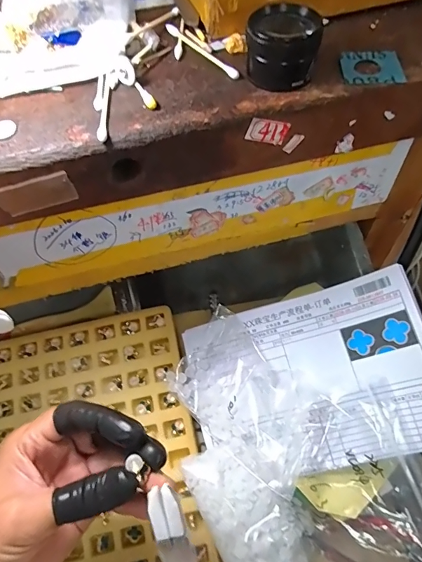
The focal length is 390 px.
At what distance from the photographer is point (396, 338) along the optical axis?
0.33m

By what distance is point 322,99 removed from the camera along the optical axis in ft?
0.73

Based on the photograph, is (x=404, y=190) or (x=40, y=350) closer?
(x=404, y=190)

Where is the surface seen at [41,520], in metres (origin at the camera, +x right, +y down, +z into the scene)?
(-0.092, 0.130, 0.214)

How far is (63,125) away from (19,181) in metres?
0.04

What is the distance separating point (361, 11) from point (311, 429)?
1.043ft

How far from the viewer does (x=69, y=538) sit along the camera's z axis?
255 mm

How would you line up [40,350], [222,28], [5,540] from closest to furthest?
1. [5,540]
2. [222,28]
3. [40,350]

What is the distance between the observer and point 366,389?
33.4 cm

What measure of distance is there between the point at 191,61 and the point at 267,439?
295 mm

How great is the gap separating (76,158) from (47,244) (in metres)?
0.09

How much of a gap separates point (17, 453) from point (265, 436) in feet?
0.64

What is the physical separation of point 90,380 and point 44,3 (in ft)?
1.00

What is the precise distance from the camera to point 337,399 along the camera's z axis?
13.19 inches

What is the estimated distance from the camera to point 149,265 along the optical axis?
1.096 ft

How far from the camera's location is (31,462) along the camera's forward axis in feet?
0.80

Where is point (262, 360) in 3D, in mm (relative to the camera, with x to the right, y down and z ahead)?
(47, 72, 359)

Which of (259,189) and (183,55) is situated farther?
(259,189)

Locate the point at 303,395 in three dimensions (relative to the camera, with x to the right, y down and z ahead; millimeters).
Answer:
(80, 100, 344)

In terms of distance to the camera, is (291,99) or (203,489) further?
(203,489)

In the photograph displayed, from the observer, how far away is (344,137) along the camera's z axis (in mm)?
249

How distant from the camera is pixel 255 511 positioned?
0.32 metres

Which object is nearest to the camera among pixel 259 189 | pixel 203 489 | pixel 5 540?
pixel 5 540
